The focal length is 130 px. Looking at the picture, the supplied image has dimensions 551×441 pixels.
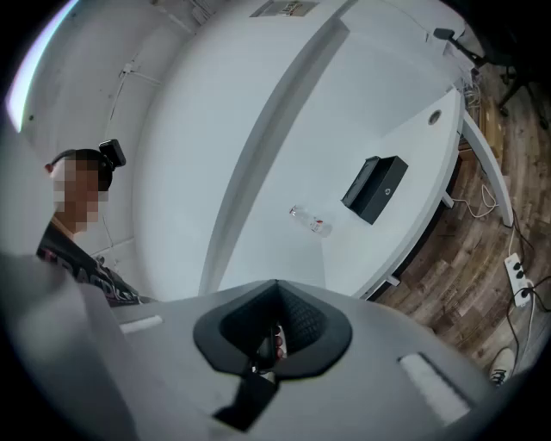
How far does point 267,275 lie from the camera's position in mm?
1033

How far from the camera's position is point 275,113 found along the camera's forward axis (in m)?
0.743

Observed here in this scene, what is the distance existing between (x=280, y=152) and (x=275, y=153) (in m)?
0.031

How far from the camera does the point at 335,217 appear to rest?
2.613 ft

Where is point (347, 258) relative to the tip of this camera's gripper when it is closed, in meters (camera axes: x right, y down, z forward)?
(0.267, 0.098, 0.328)

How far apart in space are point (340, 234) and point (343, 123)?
2.230 ft

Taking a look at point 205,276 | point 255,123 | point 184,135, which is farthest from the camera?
point 205,276

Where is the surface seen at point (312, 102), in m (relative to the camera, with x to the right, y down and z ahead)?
(0.230, -0.754, 0.668)

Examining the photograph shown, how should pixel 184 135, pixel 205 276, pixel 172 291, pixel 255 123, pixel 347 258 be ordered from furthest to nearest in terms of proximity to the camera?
pixel 172 291 → pixel 205 276 → pixel 184 135 → pixel 255 123 → pixel 347 258

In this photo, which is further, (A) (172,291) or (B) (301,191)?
(A) (172,291)

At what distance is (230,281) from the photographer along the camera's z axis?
46.12 inches

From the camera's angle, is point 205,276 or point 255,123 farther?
point 205,276

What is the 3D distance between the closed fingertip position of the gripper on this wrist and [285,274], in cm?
96.8

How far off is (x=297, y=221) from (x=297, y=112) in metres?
0.729

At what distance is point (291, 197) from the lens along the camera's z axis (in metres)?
0.846

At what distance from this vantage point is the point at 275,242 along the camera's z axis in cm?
94.5

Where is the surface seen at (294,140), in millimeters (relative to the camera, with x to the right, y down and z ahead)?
(116, -493, 759)

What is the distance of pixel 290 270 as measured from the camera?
96.8cm

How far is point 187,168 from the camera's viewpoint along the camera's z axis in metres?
0.850

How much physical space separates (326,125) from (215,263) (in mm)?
1448

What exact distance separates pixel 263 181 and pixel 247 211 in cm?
25.4

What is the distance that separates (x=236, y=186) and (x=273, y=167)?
0.955 feet

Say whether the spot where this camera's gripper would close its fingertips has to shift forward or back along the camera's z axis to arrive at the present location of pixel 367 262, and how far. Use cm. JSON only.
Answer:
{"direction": "forward", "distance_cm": 21.2}

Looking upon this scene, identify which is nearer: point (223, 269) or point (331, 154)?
point (331, 154)

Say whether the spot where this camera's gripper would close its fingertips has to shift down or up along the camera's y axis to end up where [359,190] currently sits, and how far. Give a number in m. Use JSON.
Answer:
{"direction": "up", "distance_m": 0.160}

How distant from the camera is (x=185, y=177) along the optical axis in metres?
0.872

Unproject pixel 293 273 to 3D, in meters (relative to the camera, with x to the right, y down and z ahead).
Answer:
(0.128, 0.435, 0.966)
